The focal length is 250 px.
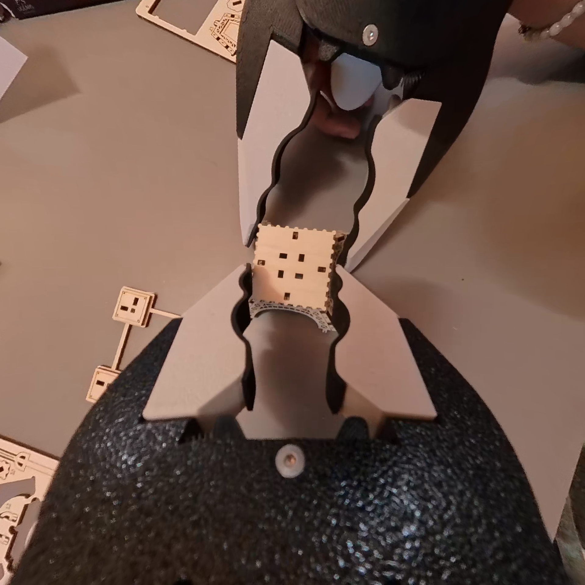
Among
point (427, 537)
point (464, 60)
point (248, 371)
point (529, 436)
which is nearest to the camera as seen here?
point (427, 537)

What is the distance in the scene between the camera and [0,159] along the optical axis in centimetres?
19.7

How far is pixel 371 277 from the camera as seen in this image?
17.5 cm

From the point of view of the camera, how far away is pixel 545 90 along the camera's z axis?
181mm

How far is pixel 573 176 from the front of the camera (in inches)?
6.86

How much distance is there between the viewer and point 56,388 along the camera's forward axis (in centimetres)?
17.7

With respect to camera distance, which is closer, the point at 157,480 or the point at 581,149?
the point at 157,480

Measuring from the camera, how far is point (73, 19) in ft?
0.678

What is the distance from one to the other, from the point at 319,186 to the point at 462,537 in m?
0.187

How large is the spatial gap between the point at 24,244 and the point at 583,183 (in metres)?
0.414

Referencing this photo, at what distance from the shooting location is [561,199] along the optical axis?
0.173 metres

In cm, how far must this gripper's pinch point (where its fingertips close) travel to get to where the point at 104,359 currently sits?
15.2

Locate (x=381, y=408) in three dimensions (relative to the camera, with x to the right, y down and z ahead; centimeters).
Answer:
(2.3, 3.0, 6.4)

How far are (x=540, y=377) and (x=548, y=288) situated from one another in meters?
0.061

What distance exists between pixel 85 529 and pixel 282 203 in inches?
7.06

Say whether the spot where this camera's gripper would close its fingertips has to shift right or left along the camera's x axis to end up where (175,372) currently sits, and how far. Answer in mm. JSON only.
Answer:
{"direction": "left", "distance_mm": 35}

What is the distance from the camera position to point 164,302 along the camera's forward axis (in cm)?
18.0

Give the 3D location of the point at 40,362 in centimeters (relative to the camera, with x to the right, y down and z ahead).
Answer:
(-18.5, 5.1, 18.0)

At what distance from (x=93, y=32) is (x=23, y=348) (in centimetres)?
26.1

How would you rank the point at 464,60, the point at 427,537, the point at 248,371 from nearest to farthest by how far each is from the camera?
the point at 427,537 → the point at 248,371 → the point at 464,60

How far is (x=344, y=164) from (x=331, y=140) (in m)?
0.022

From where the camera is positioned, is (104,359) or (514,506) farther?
(104,359)

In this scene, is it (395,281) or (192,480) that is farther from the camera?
(395,281)

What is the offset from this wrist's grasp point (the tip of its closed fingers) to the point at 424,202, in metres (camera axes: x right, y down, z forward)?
(0.096, -0.051, 0.025)

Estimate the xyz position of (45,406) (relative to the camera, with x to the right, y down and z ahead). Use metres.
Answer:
(-0.178, 0.082, 0.176)

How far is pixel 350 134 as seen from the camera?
16.9 cm

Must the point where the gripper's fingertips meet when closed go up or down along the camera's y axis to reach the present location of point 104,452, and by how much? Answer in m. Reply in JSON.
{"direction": "down", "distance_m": 0.050}
